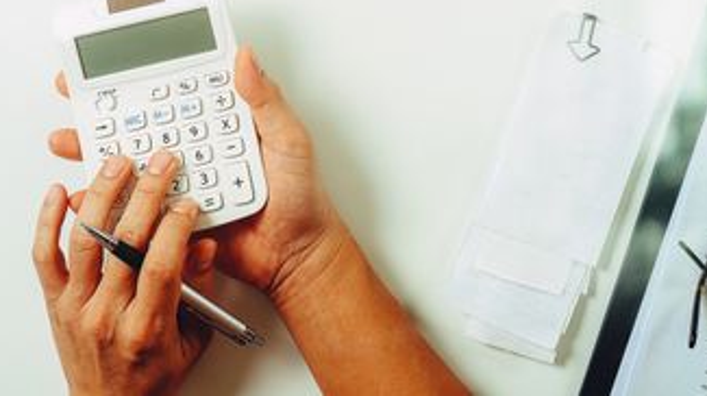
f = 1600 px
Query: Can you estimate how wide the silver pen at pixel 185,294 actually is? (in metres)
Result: I'd put it at 0.010 metres.
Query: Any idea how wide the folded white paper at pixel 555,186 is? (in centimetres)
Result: Around 7.8 centimetres, I'd say.
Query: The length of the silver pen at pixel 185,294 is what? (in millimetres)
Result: Roughly 129 millimetres.
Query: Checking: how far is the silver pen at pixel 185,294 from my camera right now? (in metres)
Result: The depth is 0.955 metres.
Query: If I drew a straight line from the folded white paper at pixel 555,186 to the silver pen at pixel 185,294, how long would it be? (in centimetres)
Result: ~23.6 centimetres
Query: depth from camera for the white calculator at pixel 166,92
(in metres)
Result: Approximately 0.969 metres.
